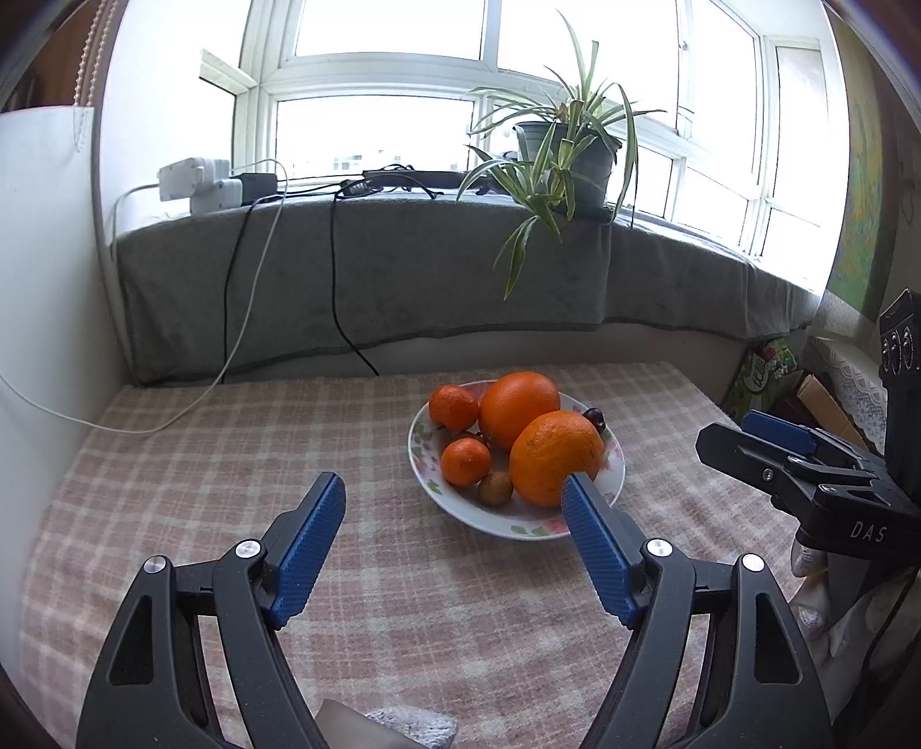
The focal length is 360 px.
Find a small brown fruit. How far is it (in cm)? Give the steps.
Pixel: (495, 489)
Edge pixels: (495, 469), (495, 506)
Size in pixels = 506 - 469 = 37 px
Physical size ≈ 2.7 cm
Depth = focal length * physical size / size in pixels = 360 * 2.7 / 37 = 26.3 cm
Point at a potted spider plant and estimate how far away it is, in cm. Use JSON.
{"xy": [567, 156], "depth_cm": 24.8}
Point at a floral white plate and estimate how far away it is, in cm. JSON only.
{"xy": [615, 461], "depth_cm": 26.9}
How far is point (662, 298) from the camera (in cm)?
48.0
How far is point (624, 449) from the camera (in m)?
0.326
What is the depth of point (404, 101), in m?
0.852
